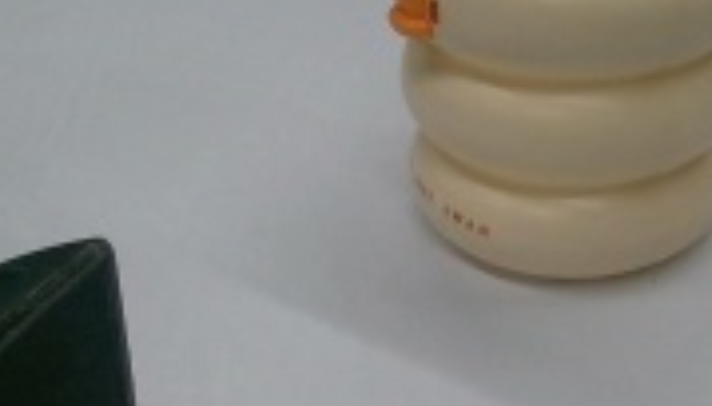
**Question:** How far apart are the spot at (511, 212) and the spot at (13, 149) in real space, point to point?
**Answer:** 8.5 inches

**Question:** How long would a straight line from the spot at (371, 53) to the spot at (276, 360) be?
**Answer:** 7.8 inches

**Question:** depth check: the spot at (248, 113) vs the spot at (276, 360), which is farther
**Answer:** the spot at (248, 113)

